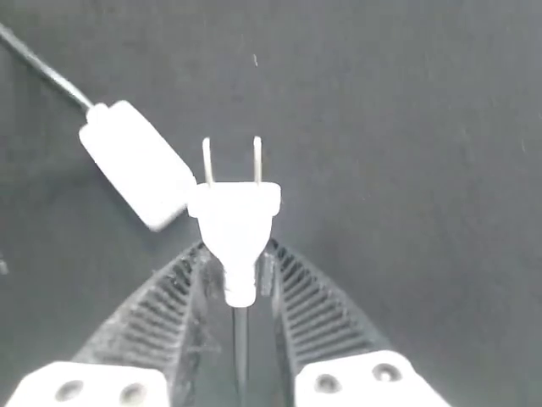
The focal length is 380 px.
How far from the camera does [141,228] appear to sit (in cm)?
18.8

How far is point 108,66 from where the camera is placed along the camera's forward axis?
19.7 centimetres

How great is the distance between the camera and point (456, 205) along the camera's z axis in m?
0.22

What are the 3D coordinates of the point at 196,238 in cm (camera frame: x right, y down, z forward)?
(-3.5, 2.0, 19.1)

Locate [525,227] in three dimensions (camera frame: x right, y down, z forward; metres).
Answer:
(0.152, 0.018, 0.227)

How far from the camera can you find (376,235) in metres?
0.21

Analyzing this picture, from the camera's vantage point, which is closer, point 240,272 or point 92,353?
point 92,353

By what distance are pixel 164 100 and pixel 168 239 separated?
72 millimetres

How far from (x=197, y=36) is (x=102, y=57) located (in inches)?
1.98

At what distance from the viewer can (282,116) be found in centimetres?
21.0

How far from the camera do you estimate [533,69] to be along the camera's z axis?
246mm

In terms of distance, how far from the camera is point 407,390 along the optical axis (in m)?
0.07

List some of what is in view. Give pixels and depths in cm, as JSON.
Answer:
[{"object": "white outlet socket", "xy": [136, 175], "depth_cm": 17.1}, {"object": "white two-prong plug", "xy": [235, 213], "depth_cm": 10.8}]

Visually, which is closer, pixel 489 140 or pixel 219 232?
pixel 219 232

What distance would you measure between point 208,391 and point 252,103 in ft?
0.48

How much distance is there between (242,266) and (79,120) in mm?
128

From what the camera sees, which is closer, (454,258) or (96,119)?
(96,119)

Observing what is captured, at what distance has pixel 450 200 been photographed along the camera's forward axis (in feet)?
0.72
